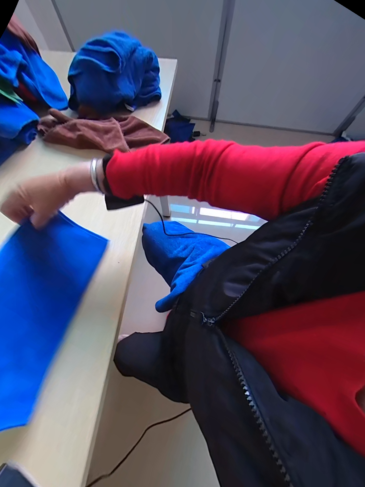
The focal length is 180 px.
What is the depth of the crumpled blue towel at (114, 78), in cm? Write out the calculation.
Opposite edges: (68, 72), (159, 72)
Physical size: about 27.7 cm
Size in pixels = 159 - 68 = 91 px
Depth = focal length * physical size / size in pixels = 180 * 27.7 / 91 = 54.8 cm
